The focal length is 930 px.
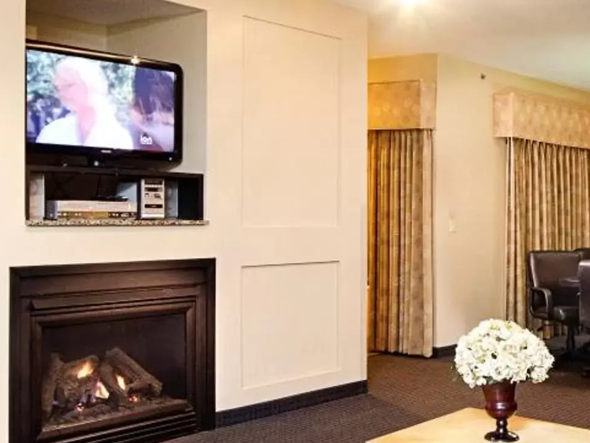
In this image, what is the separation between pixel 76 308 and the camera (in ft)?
15.5

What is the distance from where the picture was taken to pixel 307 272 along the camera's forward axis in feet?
18.8

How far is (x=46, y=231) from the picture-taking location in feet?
15.1

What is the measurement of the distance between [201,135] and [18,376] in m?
1.57

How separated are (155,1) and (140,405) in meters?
2.09

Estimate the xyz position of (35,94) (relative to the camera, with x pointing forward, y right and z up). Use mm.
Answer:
(4683, -1129, 557)

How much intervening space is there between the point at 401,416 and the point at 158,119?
6.95 ft

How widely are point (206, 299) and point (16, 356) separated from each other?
1.06 meters

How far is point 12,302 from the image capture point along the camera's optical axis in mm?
4494

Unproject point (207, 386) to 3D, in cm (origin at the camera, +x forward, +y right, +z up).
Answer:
(522, -45, -90)

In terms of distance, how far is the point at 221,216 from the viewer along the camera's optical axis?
529cm

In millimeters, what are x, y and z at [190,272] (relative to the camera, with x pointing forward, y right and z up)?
(5149, -518, -282)

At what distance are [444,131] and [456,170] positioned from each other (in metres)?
0.35

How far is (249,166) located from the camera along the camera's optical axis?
5433 mm

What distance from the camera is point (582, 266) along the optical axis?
6405mm

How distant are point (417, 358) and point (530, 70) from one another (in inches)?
107

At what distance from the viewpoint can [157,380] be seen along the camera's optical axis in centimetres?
519

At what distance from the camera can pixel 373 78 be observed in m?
7.93
